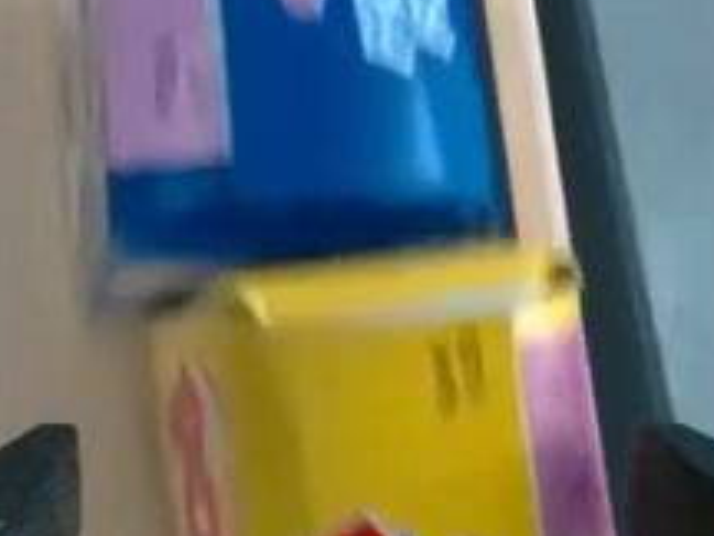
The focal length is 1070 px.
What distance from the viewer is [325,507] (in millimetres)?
105

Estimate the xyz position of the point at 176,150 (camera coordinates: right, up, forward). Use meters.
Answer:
(-0.018, 0.012, 0.106)

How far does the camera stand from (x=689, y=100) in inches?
48.93

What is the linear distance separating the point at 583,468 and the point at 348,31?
2.00 inches

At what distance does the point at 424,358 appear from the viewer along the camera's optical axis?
10.6 cm

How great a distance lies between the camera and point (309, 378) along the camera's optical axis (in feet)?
0.345

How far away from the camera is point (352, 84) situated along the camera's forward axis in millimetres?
109

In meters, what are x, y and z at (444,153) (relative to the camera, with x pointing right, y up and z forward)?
(0.009, 0.012, 0.113)

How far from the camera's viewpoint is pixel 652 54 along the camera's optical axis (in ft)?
4.060

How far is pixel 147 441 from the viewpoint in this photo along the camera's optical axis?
0.727ft

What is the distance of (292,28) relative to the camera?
0.108 metres

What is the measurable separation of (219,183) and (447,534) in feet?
0.135

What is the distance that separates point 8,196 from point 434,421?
0.468ft

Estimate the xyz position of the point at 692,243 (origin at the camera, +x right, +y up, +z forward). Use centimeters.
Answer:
(37.2, 2.7, 122.6)

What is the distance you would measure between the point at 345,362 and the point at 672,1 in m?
1.239

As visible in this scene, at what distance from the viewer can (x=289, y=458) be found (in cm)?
10.6

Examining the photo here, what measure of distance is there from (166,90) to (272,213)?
0.053ft
